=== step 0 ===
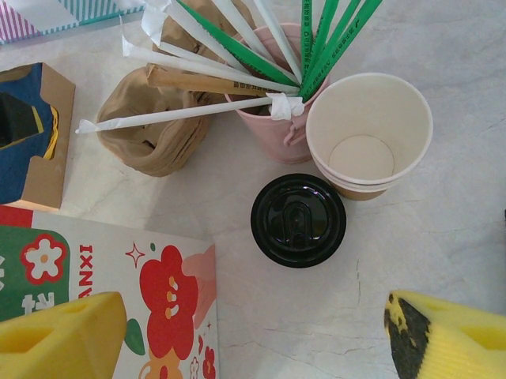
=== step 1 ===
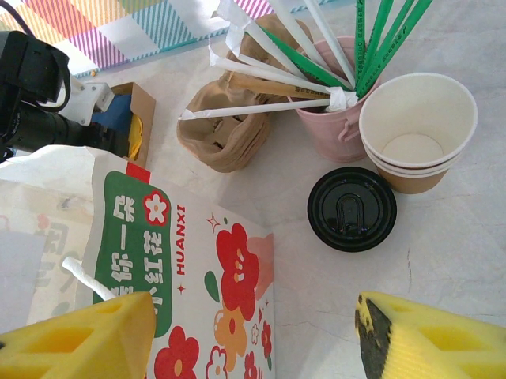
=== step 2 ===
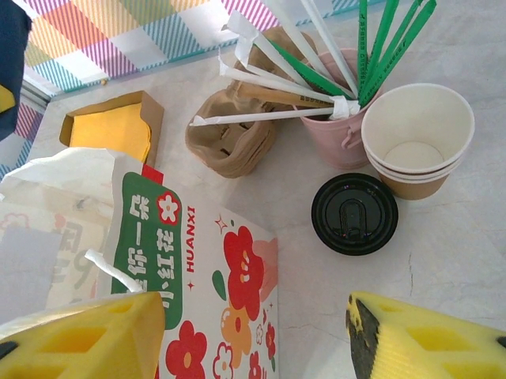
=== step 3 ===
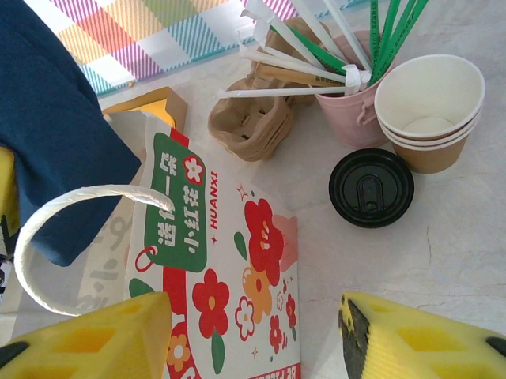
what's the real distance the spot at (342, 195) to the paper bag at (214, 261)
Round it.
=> 20 centimetres
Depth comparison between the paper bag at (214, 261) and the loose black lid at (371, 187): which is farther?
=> the loose black lid
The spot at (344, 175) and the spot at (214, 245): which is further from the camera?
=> the spot at (344, 175)
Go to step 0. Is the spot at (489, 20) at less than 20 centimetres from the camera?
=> nope
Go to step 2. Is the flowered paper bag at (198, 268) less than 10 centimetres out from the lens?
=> nope
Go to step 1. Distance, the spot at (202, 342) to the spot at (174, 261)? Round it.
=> 6 centimetres
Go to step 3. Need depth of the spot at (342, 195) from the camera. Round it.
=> 37 centimetres
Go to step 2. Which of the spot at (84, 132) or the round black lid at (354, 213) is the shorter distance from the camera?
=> the round black lid at (354, 213)
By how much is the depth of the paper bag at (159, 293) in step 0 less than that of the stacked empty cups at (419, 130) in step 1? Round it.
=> 9 centimetres
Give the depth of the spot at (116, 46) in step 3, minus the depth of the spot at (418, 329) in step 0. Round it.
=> 63 centimetres
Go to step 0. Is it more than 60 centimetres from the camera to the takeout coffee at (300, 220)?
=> nope
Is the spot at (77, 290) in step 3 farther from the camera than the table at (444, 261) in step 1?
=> nope
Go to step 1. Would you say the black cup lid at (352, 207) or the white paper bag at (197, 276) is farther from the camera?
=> the black cup lid
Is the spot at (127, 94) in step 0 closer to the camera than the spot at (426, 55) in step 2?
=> yep
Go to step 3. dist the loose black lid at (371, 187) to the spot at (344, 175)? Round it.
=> 3 centimetres
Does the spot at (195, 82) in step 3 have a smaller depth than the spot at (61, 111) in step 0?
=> nope
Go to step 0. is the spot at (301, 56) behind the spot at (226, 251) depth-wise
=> nope
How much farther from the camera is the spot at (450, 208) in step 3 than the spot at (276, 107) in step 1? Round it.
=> 6 centimetres
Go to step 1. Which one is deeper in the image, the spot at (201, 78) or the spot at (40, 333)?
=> the spot at (201, 78)
